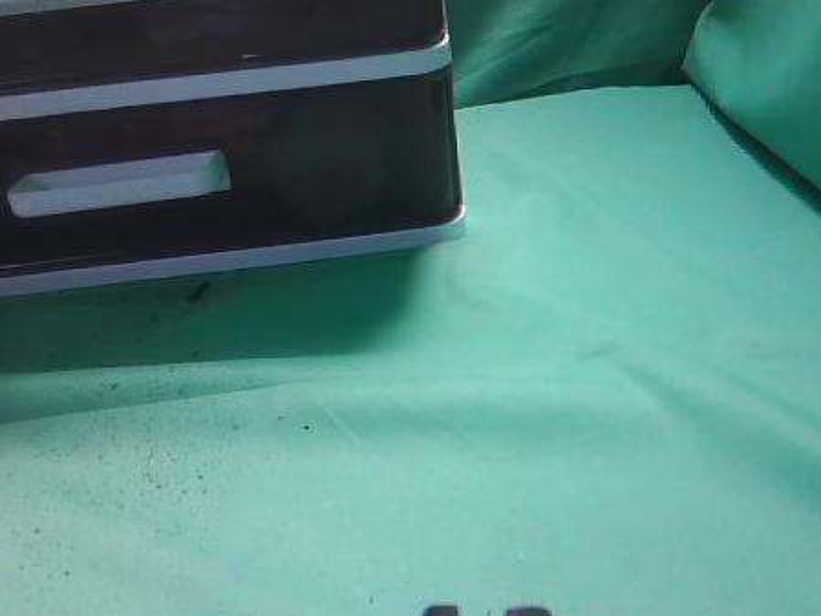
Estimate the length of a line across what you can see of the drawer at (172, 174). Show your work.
Physical span ≈ 8.0 cm
Edges: (164, 105), (184, 270)
Span in pixels = √((184 − 164)² + (270 − 105)²) = 166 px
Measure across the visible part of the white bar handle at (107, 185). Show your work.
Physical span ≈ 10.2 cm
Edges: (8, 199), (227, 170)
Span in pixels = √((227 − 8)² + (199 − 170)²) = 221 px
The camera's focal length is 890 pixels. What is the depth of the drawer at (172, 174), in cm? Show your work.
Depth = focal length × physical span / span in pixels = 890 × 8.0 / 166 = 42.9 cm
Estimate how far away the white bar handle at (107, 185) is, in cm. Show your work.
Depth = focal length × physical span / span in pixels = 890 × 10.2 / 221 = 41.1 cm
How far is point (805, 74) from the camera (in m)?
0.474
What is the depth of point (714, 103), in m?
0.577
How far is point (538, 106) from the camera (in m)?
0.590
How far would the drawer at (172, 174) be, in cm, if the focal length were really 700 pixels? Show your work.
Depth = focal length × physical span / span in pixels = 700 × 8.0 / 166 = 33.7 cm
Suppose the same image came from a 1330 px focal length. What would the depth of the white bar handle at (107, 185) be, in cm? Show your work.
Depth = focal length × physical span / span in pixels = 1330 × 10.2 / 221 = 61.4 cm
